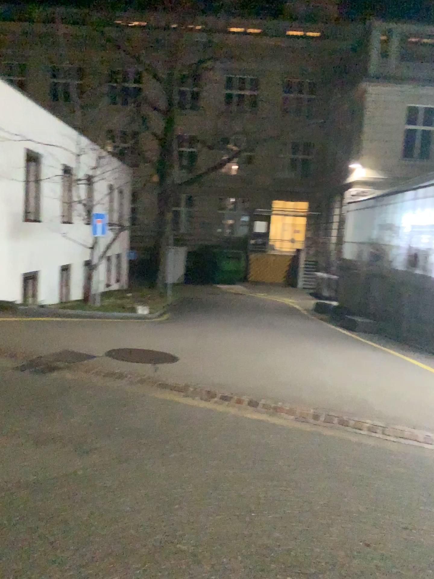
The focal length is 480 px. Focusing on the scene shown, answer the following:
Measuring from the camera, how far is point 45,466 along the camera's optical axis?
127 inches

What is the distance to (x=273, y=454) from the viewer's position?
3811 millimetres

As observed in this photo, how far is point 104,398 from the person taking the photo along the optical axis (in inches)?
183

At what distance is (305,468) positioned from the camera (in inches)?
143

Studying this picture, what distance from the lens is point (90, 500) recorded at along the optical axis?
9.54ft

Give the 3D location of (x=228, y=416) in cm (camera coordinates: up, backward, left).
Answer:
(-126, -456, -12)

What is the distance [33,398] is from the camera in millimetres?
4418

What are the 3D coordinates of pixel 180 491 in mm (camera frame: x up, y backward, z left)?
(-1345, -3115, 229)

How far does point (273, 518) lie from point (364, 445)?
61.0 inches

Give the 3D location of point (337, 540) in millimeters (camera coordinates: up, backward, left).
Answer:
(-1481, -2768, -695)

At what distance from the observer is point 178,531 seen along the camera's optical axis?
8.85 ft

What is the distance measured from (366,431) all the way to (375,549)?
5.95 feet

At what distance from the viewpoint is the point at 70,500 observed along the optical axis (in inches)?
114

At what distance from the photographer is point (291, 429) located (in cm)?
437
